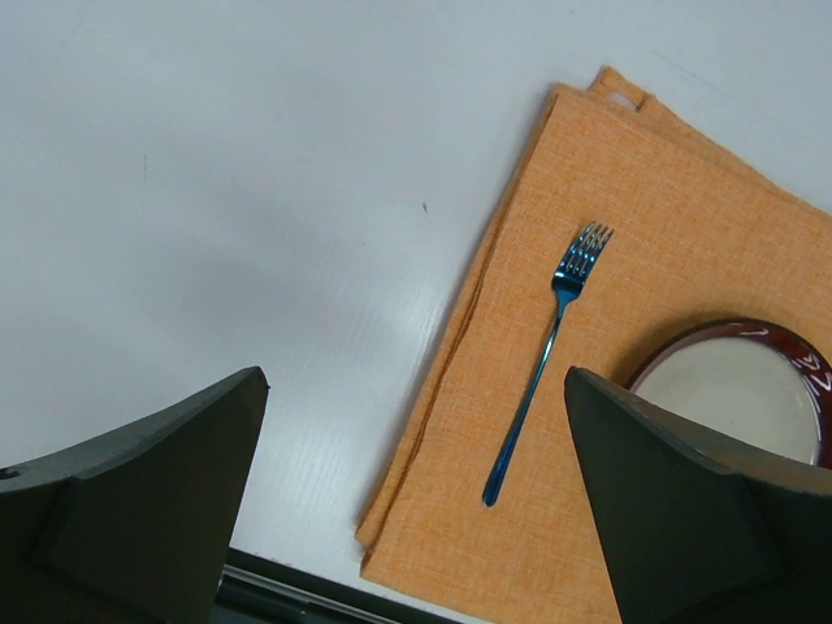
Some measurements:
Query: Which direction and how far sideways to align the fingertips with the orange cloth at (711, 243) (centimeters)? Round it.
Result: 22 cm to the right.
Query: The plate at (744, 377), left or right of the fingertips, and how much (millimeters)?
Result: 246 mm to the right.
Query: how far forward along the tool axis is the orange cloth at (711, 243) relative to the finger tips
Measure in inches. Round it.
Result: 8 in.
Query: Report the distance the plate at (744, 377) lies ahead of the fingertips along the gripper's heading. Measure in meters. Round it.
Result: 0.13 m.
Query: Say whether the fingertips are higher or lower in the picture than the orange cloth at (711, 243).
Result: Lower.
